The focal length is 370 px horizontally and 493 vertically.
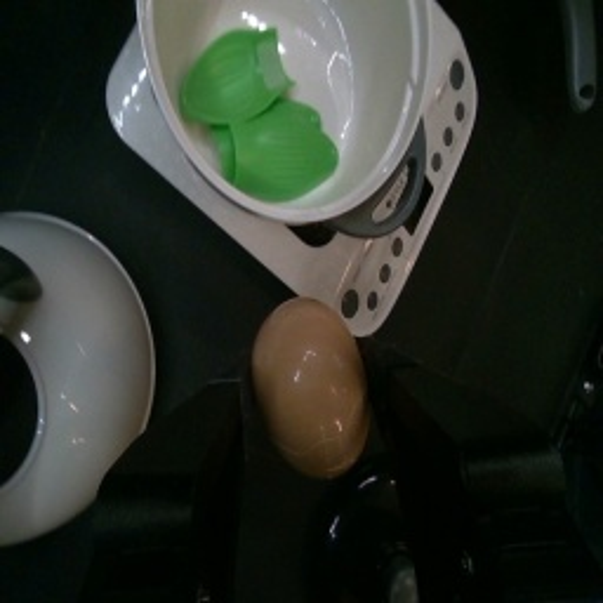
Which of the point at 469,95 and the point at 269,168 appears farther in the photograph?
the point at 469,95

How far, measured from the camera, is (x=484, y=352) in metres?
0.286

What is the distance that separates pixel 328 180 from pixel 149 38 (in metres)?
0.096

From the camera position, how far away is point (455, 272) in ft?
0.907

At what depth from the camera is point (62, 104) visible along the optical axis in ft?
0.677

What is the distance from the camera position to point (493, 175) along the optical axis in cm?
27.9

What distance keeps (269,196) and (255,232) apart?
0.020 m

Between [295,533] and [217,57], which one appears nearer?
[217,57]

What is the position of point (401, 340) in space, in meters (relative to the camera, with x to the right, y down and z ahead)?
(0.072, 0.020, 0.270)

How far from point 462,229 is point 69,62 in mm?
268

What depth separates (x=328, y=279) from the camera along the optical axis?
0.722 feet

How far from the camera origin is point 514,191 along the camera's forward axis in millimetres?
284

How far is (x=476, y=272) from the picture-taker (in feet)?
0.920

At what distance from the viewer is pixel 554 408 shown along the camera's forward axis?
0.302 m

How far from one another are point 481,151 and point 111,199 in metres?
0.257

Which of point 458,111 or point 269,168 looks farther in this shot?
point 458,111

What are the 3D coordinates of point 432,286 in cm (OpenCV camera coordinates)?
(9.6, -1.0, 27.3)
